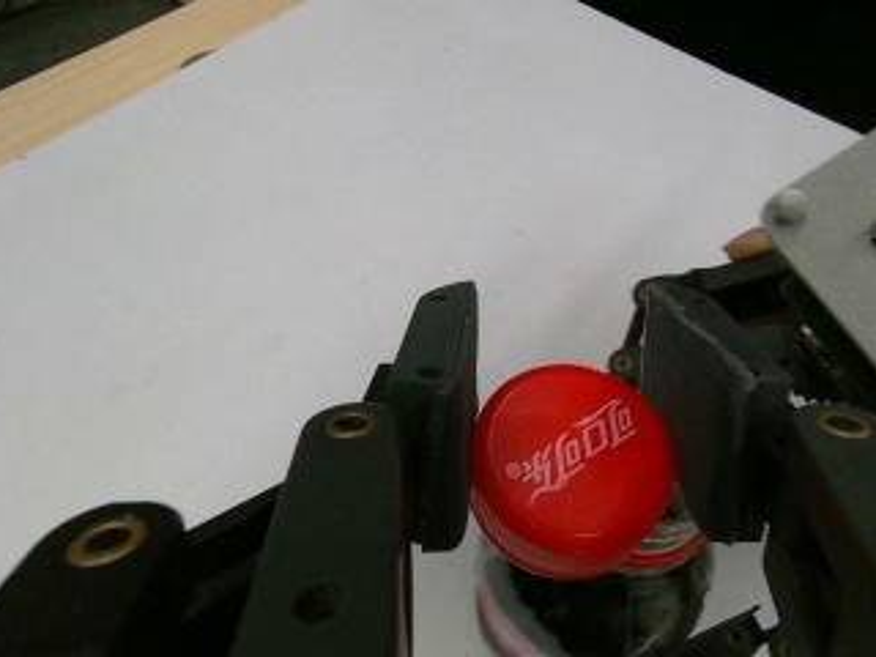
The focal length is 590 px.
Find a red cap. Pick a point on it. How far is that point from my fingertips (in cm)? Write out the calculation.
Where the fingertips would meet: at (574, 362), depth ≈ 11.2 cm
Red cap: at (570, 466), depth ≈ 8.9 cm
Ahead = object depth - fingertip depth = 8.9 - 11.2 = -2.3 cm
Right of the fingertips ≈ -0.3 cm
Down from the fingertips ≈ 1.4 cm
Distance = √(ahead² + right² + down²) = √((-2.3)² + (-0.3)² + 1.4²) = 2.7 cm
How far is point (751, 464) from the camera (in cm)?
8.1
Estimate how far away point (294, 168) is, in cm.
37.8
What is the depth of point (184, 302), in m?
0.318
